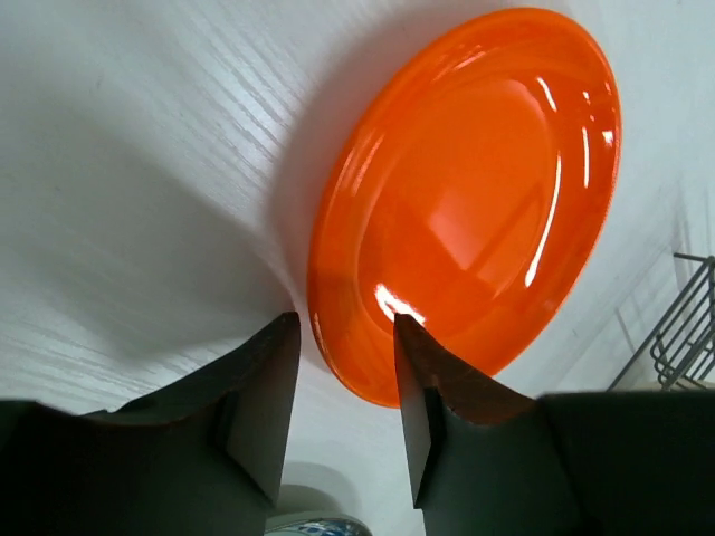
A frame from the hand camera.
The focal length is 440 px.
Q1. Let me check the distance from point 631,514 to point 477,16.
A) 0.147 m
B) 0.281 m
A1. A

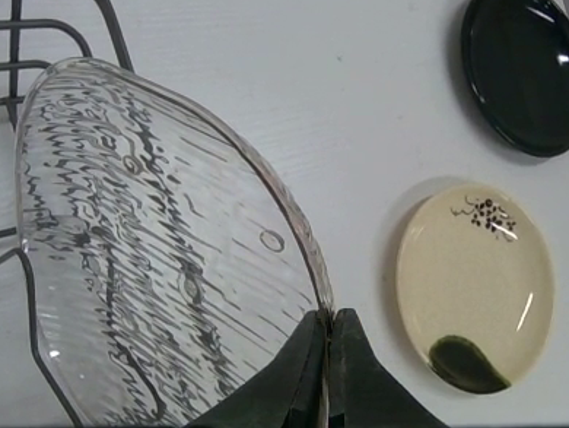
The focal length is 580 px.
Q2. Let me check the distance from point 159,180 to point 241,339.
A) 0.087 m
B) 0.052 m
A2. B

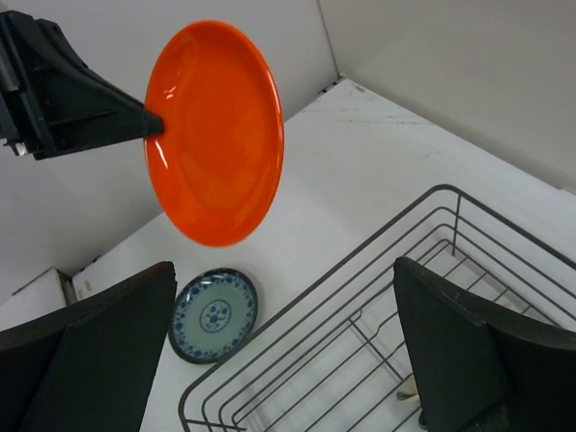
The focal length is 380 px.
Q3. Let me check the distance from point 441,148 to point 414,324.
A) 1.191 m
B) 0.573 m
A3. B

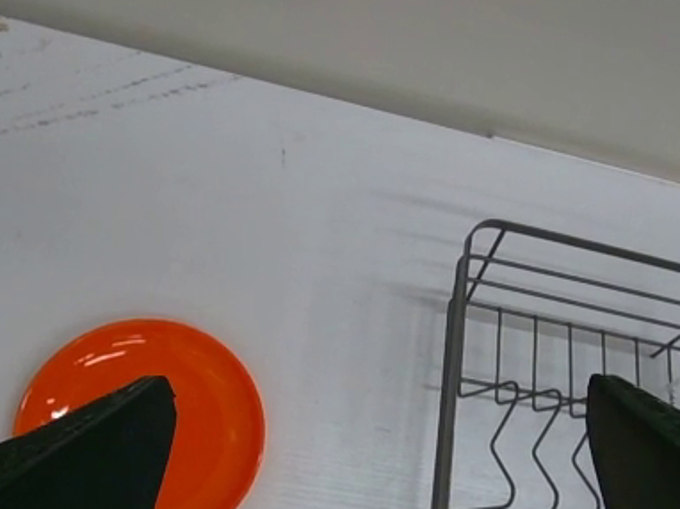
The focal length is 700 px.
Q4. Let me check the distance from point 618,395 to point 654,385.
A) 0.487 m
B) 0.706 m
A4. A

